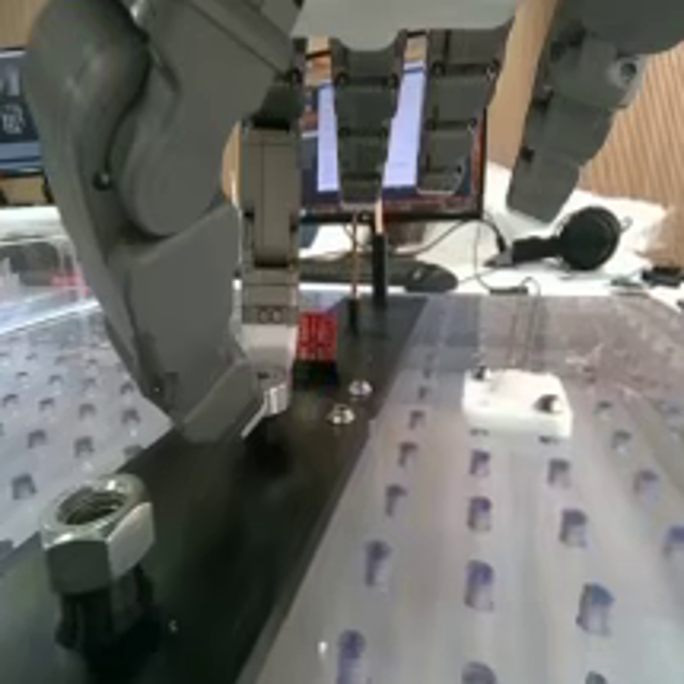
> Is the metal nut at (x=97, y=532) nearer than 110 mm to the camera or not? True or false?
true
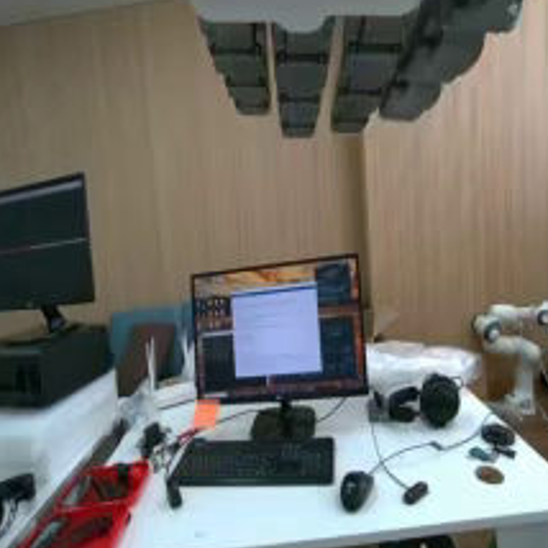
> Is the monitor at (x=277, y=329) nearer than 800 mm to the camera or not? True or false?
false
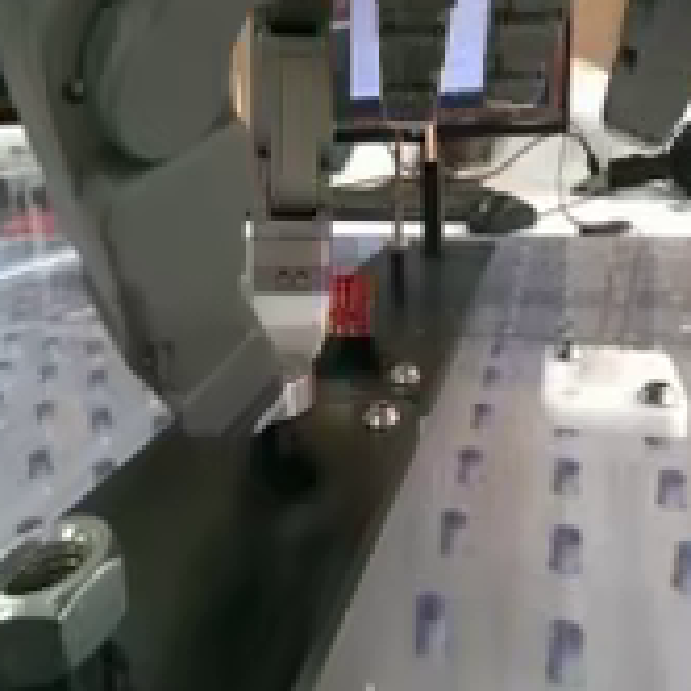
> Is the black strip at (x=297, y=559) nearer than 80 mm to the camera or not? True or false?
false
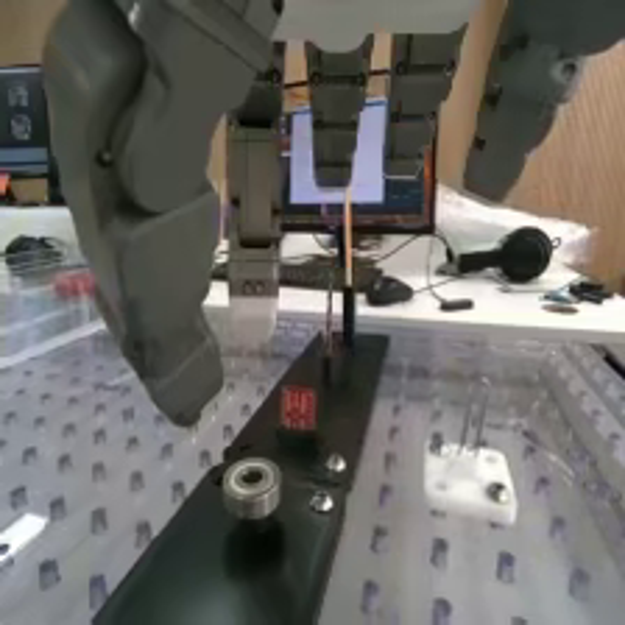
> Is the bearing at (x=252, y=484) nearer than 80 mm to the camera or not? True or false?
false
